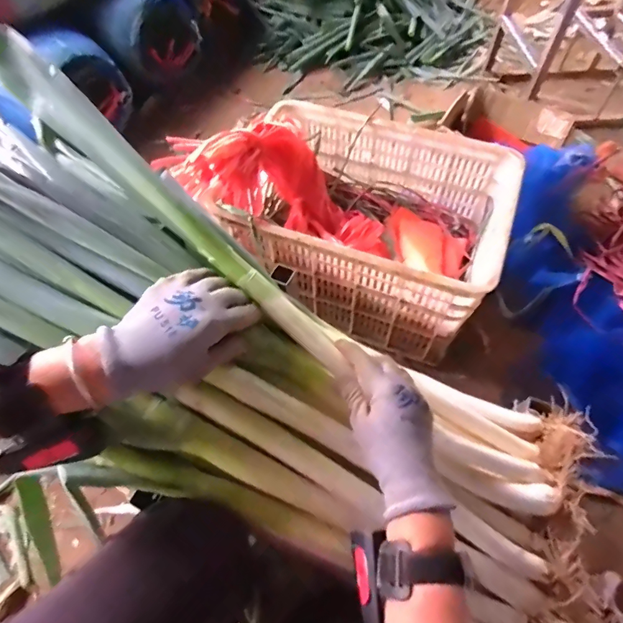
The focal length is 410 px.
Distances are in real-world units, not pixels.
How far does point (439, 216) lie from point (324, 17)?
0.936 m

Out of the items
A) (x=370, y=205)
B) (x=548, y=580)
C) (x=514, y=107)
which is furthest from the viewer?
(x=514, y=107)

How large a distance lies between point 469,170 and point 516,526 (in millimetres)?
661

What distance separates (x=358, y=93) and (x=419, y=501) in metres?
1.403

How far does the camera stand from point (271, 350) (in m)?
0.402

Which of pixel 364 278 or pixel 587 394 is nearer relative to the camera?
pixel 364 278

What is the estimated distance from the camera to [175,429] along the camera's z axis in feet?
1.206

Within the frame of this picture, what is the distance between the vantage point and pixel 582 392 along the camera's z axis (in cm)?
82.1

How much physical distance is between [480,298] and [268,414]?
42.0cm

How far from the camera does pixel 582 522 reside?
16.04 inches

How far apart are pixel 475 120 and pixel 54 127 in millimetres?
1031

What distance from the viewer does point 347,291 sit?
79.6 centimetres

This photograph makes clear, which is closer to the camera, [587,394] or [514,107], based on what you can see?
[587,394]

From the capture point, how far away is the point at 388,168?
35.37 inches

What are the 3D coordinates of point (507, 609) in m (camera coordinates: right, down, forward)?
(0.186, 0.282, 0.386)

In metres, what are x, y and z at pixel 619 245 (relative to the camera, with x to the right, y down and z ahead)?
(0.740, -0.159, 0.981)

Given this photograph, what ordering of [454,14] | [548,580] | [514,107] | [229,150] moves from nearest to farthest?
1. [548,580]
2. [229,150]
3. [514,107]
4. [454,14]

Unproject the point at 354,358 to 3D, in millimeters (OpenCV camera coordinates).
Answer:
(41, 45, 395)

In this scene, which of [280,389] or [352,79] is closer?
[280,389]

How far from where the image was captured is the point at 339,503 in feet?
1.294

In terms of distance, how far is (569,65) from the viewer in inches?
53.41

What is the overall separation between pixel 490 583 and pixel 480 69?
1.526 m

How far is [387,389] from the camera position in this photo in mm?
359
